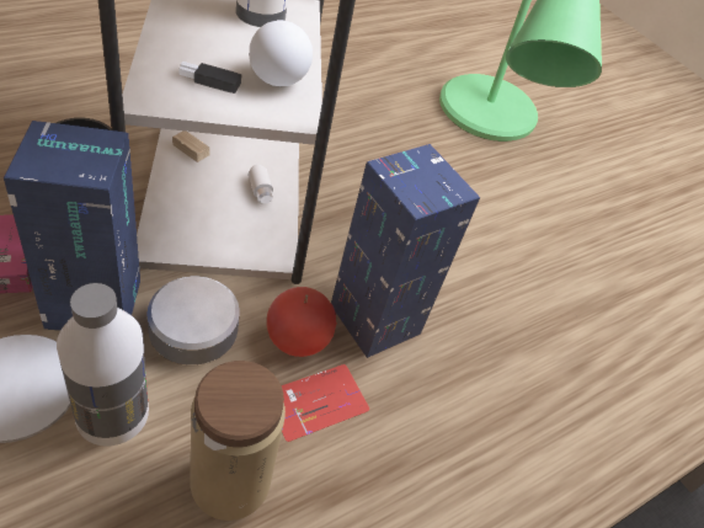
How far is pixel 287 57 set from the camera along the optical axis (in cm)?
57.4

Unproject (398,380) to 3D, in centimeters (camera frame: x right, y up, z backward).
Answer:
(4.5, -11.5, -67.1)

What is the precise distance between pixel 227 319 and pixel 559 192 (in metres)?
0.498

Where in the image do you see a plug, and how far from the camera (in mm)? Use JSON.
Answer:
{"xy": [261, 184], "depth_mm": 767}

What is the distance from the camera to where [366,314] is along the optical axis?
2.141ft

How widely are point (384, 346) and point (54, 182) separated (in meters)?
0.343

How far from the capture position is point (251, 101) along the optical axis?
23.37 inches

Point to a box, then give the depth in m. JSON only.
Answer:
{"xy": [400, 246], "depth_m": 0.562}

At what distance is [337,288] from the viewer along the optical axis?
688 mm

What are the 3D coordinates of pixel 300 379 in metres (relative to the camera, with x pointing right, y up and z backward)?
(-0.049, -0.110, -0.652)

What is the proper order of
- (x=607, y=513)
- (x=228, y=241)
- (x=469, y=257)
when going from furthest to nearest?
(x=469, y=257)
(x=228, y=241)
(x=607, y=513)

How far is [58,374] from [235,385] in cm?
22.5

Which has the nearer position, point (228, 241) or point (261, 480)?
point (261, 480)

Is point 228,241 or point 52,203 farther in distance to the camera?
point 228,241

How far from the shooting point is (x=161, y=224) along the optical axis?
732mm

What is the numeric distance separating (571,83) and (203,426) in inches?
17.30

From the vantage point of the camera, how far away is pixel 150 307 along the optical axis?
63.5cm

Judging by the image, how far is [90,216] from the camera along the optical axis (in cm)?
52.5

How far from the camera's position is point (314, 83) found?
0.628m
